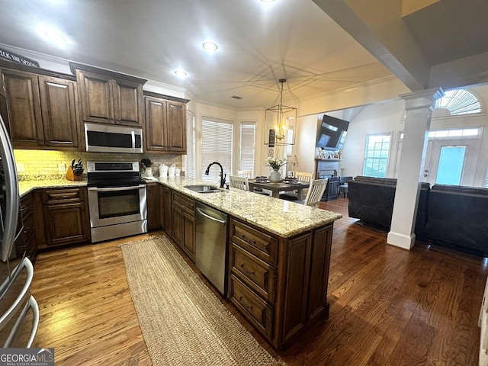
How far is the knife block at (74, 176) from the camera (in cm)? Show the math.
Endpoints: (65, 175), (83, 175)
Physical size ~ 26.7 cm
Apparent size = 83 - 65 = 18 px
Focal length ~ 200 px
Distance = focal length * physical size / apparent size = 200 * 26.7 / 18 = 296.7 cm
